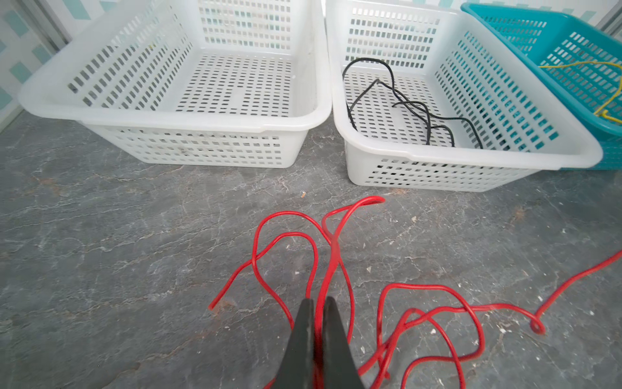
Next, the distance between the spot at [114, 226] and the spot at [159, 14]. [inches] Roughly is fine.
Around 12 inches.
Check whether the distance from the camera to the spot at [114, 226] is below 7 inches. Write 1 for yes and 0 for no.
0
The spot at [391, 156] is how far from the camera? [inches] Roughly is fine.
Maybe 8 inches.
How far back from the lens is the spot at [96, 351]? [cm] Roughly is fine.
Looks like 17 centimetres.
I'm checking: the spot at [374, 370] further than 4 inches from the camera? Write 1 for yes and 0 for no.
1
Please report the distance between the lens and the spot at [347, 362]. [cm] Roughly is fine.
It's 6 centimetres away.
